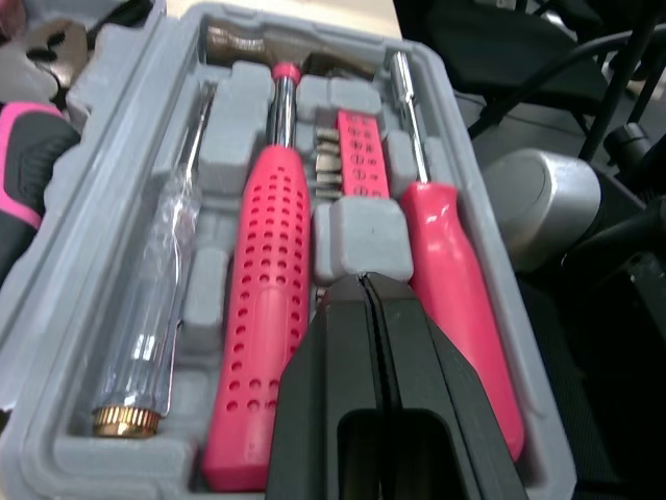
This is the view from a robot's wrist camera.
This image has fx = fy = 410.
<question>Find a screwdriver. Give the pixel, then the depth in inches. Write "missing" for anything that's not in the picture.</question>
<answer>[458, 282], 4.5 in</answer>
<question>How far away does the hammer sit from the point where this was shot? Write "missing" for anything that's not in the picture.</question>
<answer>3.9 in</answer>
